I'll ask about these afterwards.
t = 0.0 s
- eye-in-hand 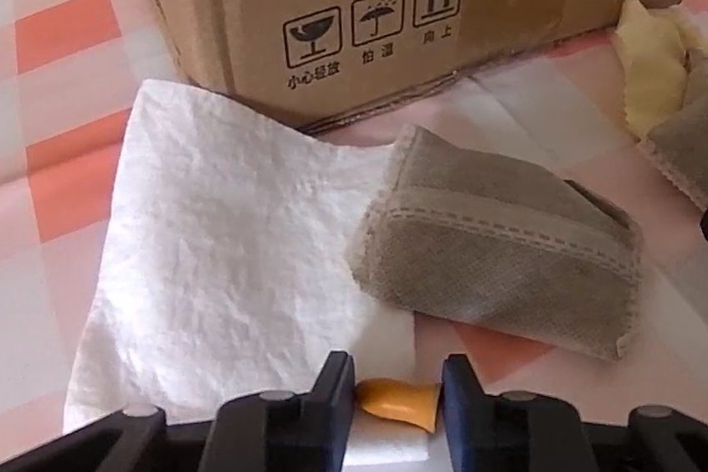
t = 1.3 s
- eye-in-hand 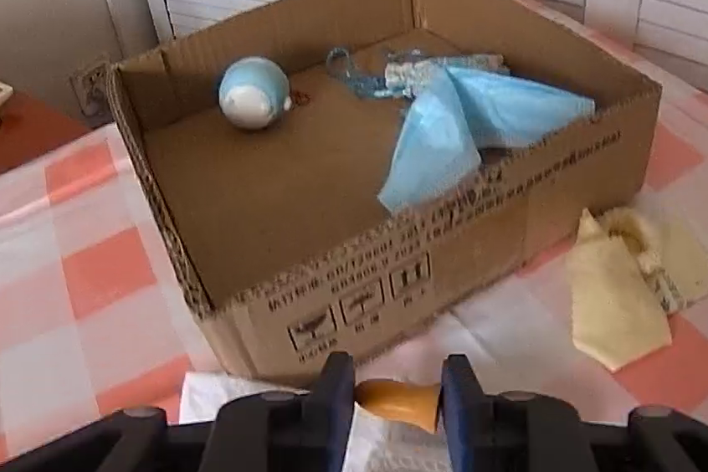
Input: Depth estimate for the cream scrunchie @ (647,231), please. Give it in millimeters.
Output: The depth is 318 mm.
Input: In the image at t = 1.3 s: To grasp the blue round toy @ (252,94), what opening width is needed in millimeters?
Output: Roughly 47 mm.
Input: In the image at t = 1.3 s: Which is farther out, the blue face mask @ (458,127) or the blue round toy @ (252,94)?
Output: The blue round toy.
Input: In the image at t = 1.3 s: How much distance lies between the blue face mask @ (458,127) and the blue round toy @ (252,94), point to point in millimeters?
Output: About 139 mm.
